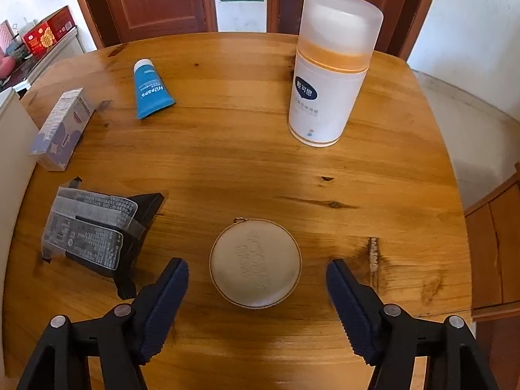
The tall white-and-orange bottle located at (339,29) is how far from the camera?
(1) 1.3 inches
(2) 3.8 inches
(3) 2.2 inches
2
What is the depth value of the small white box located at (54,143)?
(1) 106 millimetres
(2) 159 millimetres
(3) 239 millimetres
2
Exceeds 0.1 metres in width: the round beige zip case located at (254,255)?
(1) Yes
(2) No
2
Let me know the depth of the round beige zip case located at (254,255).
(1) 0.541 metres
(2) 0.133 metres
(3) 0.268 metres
2
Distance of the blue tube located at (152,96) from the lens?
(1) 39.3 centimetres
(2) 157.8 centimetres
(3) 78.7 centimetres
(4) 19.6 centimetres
4
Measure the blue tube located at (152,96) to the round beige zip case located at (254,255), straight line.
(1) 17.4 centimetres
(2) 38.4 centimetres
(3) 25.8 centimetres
1
